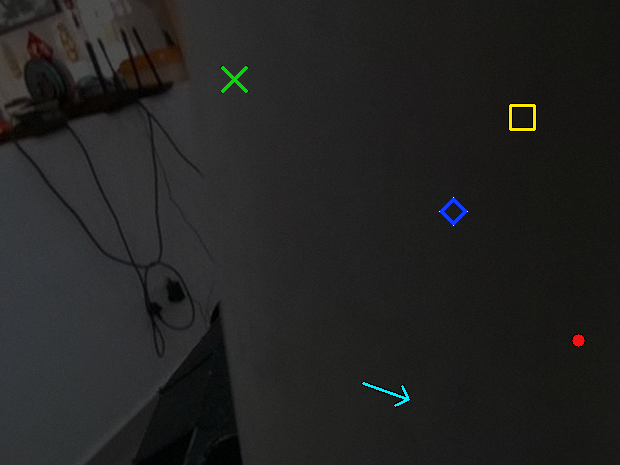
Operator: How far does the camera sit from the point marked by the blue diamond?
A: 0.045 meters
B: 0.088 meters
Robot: A
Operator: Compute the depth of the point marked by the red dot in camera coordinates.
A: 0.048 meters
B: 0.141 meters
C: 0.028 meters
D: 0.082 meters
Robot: A
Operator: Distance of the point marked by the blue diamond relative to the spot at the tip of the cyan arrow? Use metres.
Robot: 0.019 meters
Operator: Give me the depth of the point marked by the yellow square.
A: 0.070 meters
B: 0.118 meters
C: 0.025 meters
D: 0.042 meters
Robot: D
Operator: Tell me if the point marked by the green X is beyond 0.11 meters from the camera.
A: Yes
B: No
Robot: B
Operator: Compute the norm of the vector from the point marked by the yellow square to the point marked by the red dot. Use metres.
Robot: 0.021 meters
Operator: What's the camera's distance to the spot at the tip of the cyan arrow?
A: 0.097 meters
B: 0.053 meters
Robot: B
